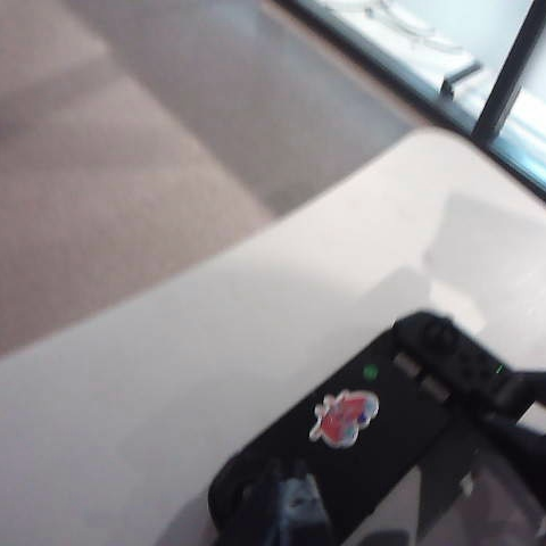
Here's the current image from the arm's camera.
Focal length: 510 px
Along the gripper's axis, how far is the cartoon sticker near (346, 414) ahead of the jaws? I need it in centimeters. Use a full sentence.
Along the tool axis, the cartoon sticker near (346, 414) sits beyond the tool tip by 19.1 cm.
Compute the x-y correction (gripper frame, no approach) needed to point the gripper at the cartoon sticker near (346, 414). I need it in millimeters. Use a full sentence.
To center the cartoon sticker near (346, 414) on the tool axis, the gripper moves 15 mm to the right and 169 mm down.
